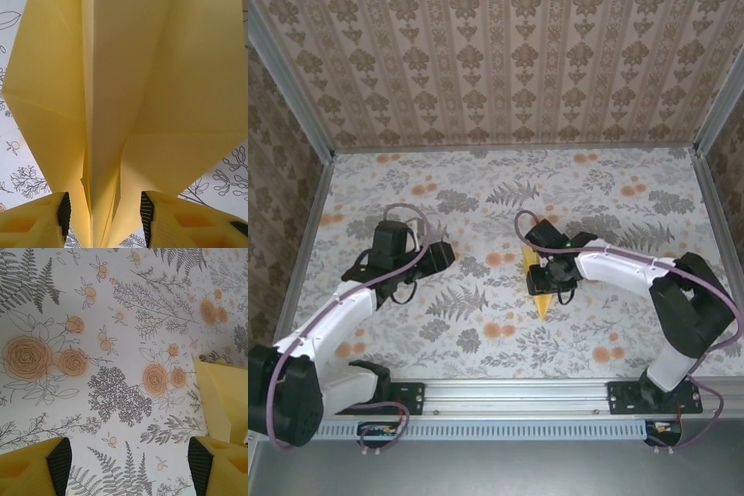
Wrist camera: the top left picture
1. Should you shift left or right to be lined up with the paper plane at x=169, y=93? Answer in JSON.
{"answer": "right"}
2. What's the range from the camera to the paper plane at x=169, y=93 in centimeters? No need to be exact. Answer in JSON.
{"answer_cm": 10}
